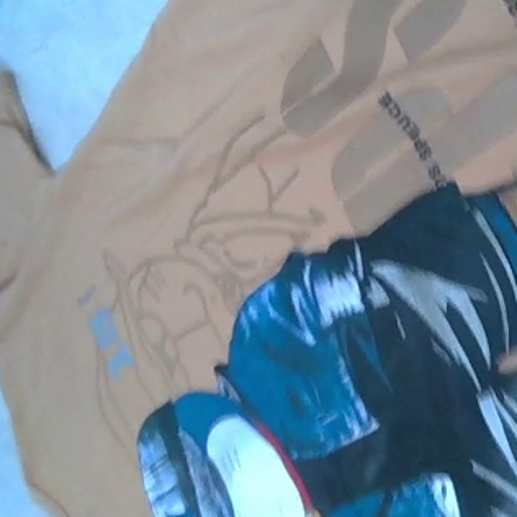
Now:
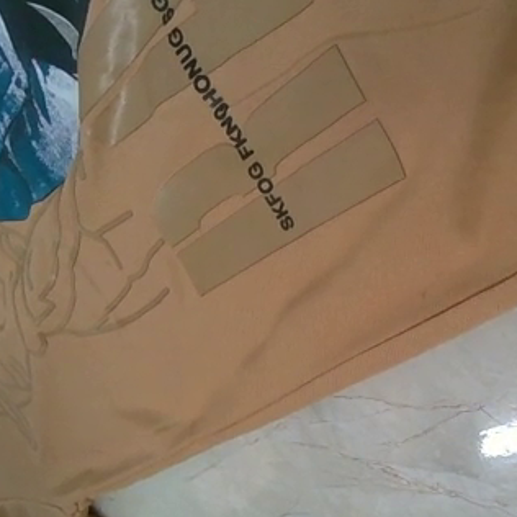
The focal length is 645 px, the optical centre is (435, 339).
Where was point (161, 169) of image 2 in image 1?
out of view
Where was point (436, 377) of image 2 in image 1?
out of view
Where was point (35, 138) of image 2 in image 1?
out of view
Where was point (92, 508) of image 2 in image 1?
out of view
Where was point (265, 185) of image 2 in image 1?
out of view
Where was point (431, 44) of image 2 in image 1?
out of view
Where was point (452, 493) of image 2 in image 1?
out of view
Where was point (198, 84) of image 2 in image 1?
out of view
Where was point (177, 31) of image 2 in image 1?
out of view
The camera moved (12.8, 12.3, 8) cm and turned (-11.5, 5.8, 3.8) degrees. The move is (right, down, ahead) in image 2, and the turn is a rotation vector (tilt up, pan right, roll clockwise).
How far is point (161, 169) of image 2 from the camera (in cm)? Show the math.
Same point in image 1: out of view, so can't triangulate
Estimated depth ≈ 21.0 cm
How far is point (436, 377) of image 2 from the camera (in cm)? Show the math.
Same point in image 1: out of view, so can't triangulate
Estimated depth ≈ 19.6 cm
